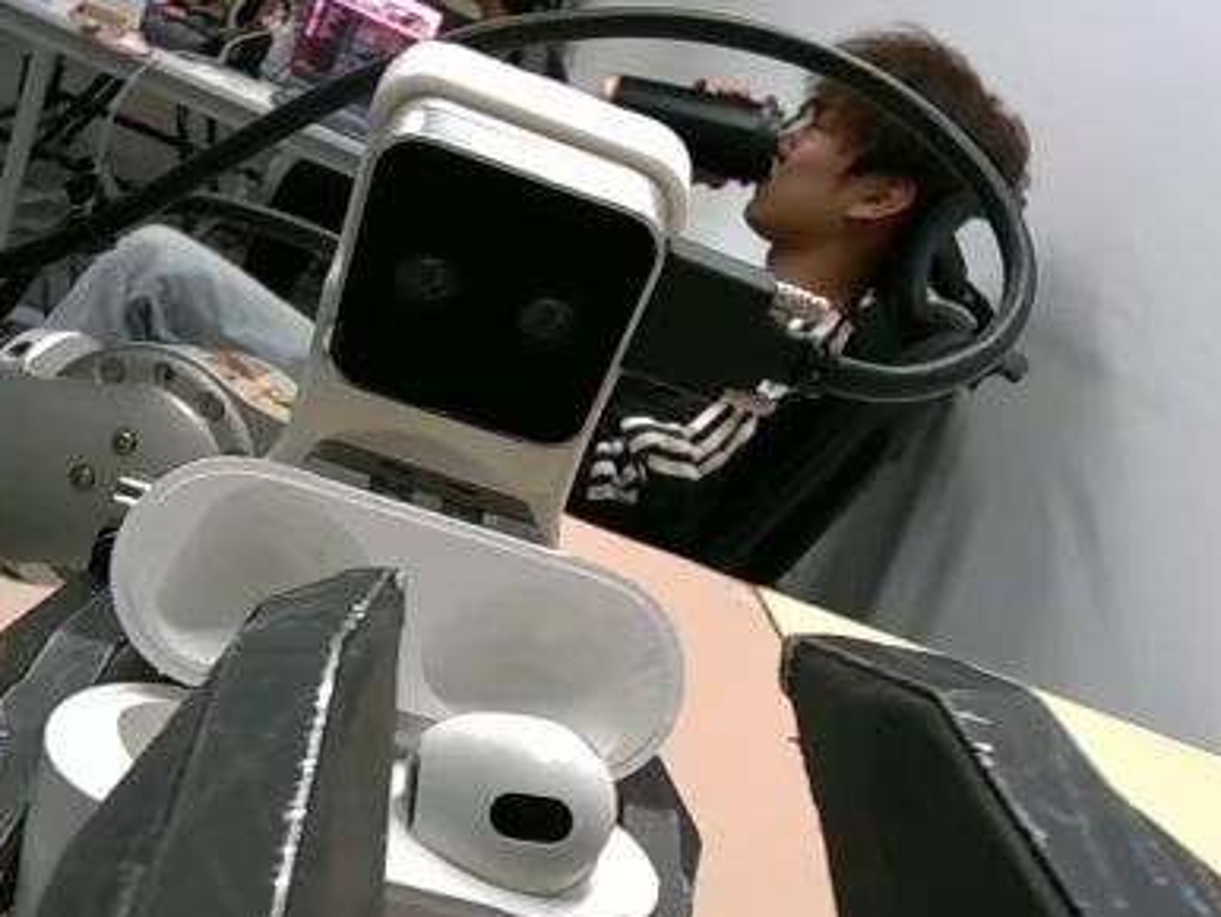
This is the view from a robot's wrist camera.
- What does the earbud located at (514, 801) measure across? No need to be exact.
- 19mm
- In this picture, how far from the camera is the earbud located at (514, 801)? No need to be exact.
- 110mm
